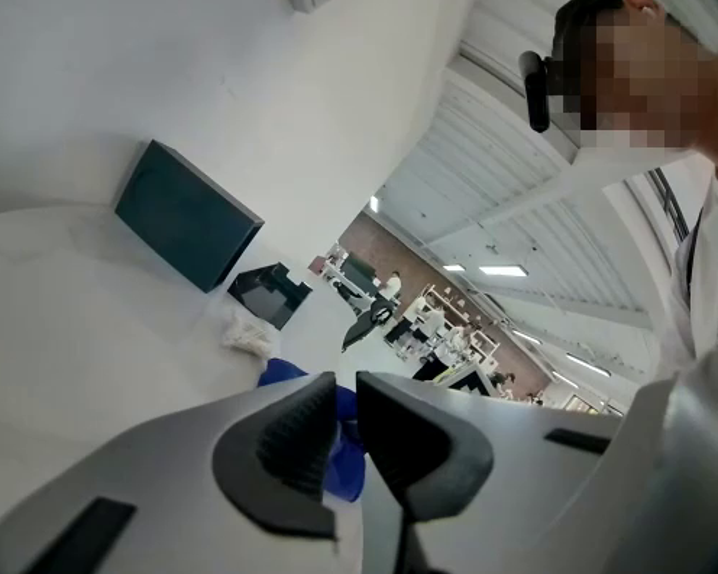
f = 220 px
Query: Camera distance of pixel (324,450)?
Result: about 9.4 cm
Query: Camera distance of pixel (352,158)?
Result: about 101.3 cm
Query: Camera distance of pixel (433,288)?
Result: about 406.3 cm
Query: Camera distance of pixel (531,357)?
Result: about 390.1 cm
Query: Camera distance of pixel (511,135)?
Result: about 131.7 cm
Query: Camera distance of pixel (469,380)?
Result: about 23.0 cm
